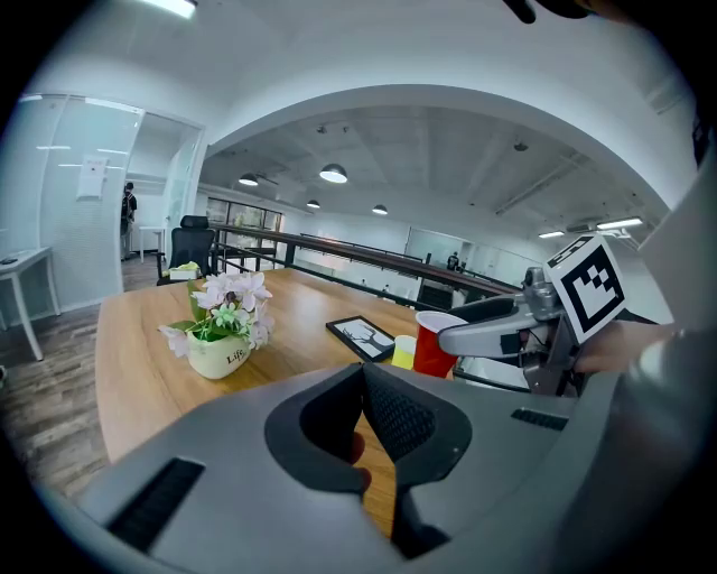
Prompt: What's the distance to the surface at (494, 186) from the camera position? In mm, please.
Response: 3301

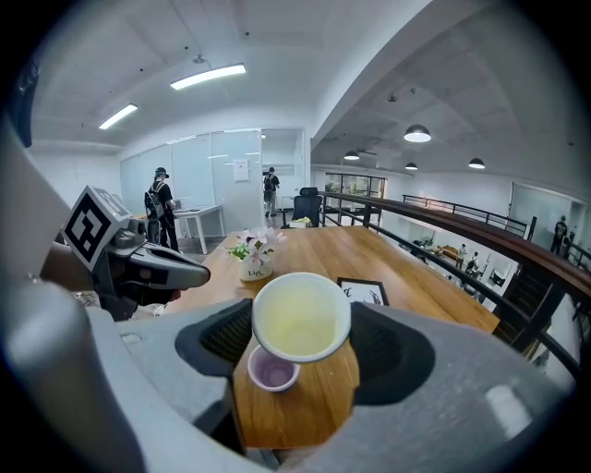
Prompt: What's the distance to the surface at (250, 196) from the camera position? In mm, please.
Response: 2905

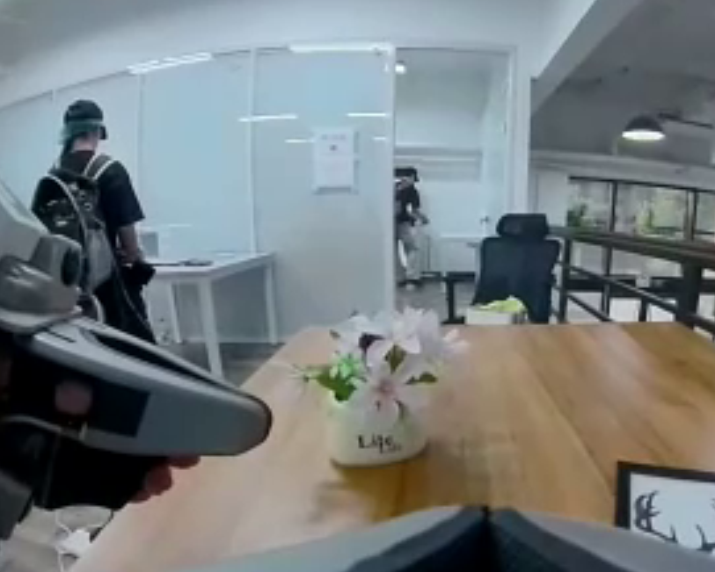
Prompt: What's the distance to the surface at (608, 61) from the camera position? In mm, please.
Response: 3902

